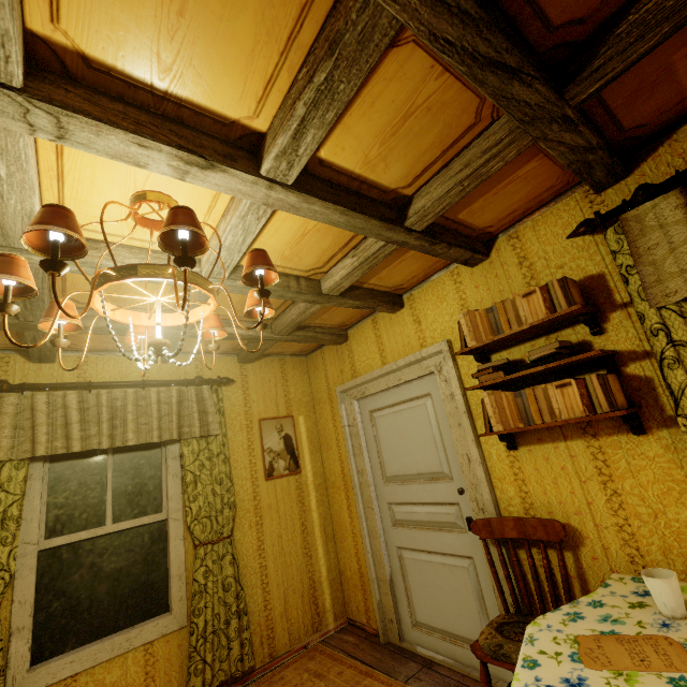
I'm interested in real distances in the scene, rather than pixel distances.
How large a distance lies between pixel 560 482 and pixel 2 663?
142 inches

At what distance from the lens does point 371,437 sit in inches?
135

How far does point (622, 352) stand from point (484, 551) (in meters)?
1.60

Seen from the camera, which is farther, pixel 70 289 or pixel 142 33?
pixel 70 289

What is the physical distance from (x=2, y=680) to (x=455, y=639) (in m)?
3.01

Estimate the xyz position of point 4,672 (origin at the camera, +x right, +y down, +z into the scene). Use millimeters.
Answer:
(-2149, 2088, 2180)

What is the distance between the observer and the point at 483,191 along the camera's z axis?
6.37ft

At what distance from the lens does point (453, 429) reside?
2639mm

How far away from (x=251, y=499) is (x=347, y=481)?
3.22ft

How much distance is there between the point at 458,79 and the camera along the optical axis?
129 centimetres

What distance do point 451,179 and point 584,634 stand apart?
6.48 ft

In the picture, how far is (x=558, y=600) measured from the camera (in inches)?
80.0

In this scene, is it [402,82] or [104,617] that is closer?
[402,82]

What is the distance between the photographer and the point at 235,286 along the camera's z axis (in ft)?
7.17

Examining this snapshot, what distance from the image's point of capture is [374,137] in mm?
1466

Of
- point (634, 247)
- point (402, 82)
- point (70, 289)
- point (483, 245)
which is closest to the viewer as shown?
point (402, 82)

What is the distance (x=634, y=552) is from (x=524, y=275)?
5.35ft

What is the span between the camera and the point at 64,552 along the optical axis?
102 inches

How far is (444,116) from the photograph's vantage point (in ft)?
4.69

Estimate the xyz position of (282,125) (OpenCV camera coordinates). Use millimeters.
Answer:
(-220, -792, 1245)

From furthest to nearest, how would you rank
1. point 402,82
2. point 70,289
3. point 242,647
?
point 242,647, point 70,289, point 402,82

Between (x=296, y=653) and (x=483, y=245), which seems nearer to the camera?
(x=483, y=245)

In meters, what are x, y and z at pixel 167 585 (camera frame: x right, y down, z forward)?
(-1.47, 2.02, 2.87)
